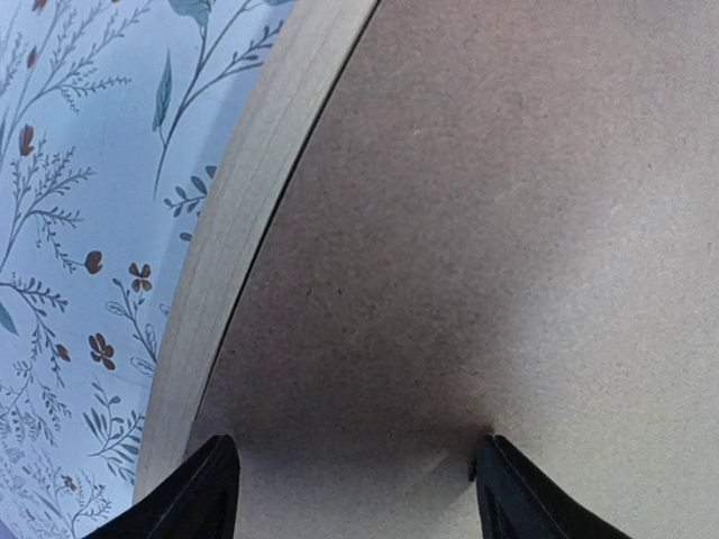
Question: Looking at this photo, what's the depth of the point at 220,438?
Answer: Roughly 3.4in.

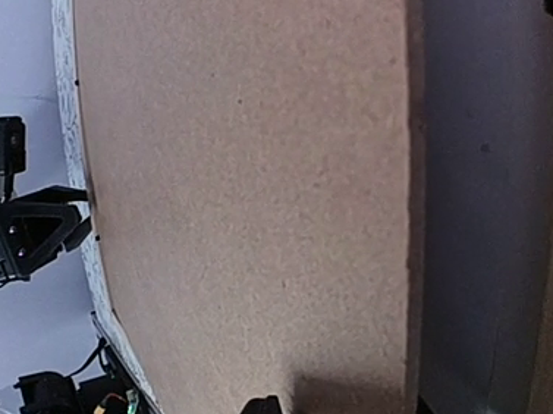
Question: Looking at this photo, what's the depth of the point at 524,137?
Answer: Roughly 3.8in.

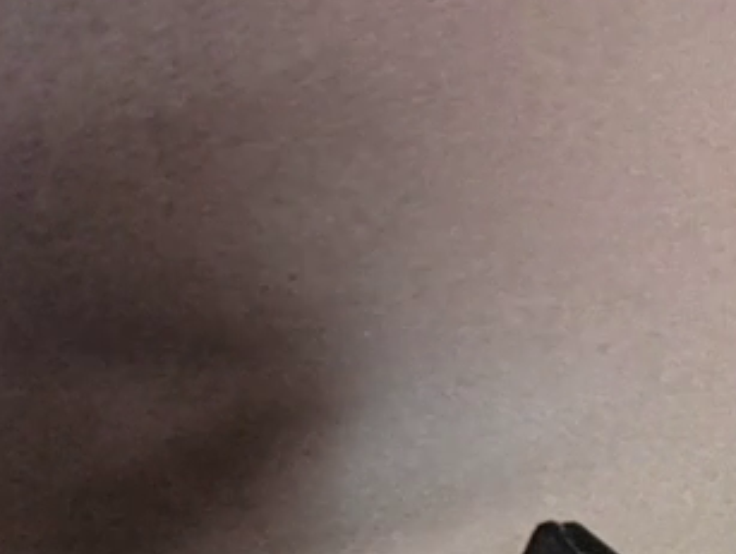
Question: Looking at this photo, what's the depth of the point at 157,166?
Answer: Roughly 4.9in.

